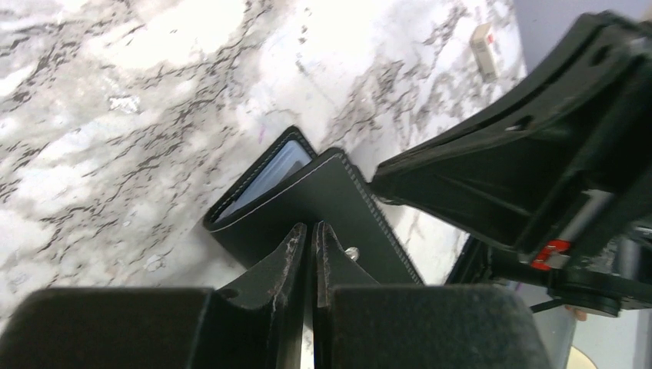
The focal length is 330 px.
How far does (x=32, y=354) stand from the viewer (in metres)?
0.030

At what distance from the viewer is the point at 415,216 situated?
0.292m

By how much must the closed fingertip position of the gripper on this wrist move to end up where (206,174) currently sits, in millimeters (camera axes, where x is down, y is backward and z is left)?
(-26, -12, 52)

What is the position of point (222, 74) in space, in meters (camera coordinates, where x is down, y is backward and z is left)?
(-0.056, -0.165, 0.053)

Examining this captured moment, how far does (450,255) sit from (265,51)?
0.868ft

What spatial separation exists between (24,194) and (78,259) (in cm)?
3.0

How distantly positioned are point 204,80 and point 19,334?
0.147 m

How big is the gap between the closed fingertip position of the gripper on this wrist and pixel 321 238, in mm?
30

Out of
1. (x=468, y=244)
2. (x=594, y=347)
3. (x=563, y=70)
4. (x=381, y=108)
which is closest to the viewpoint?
(x=563, y=70)

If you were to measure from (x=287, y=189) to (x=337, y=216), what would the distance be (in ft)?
0.102

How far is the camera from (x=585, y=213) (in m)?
0.135

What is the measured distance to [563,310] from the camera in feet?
2.181

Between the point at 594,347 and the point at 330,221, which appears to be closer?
the point at 330,221

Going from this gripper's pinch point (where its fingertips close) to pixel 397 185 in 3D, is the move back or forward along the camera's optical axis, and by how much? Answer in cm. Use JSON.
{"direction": "forward", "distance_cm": 3.1}

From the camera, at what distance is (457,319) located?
0.032 meters

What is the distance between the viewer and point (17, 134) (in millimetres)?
114

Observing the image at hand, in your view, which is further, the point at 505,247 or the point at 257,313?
the point at 505,247

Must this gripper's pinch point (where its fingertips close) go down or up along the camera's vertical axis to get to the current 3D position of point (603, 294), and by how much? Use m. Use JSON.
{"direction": "down", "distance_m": 0.074}

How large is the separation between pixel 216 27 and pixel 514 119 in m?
0.145

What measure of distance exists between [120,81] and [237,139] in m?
0.056

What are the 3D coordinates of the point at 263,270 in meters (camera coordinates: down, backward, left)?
(0.022, -0.090, 0.018)

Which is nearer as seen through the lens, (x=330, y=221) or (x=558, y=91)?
(x=558, y=91)

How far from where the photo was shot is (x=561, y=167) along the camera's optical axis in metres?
0.137

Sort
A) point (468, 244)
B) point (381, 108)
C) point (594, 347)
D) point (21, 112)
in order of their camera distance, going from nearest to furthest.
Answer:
1. point (21, 112)
2. point (381, 108)
3. point (468, 244)
4. point (594, 347)

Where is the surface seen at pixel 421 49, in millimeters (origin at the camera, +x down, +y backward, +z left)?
(-122, -291, -81)

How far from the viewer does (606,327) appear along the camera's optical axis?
1.967m

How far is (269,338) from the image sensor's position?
5.3 cm
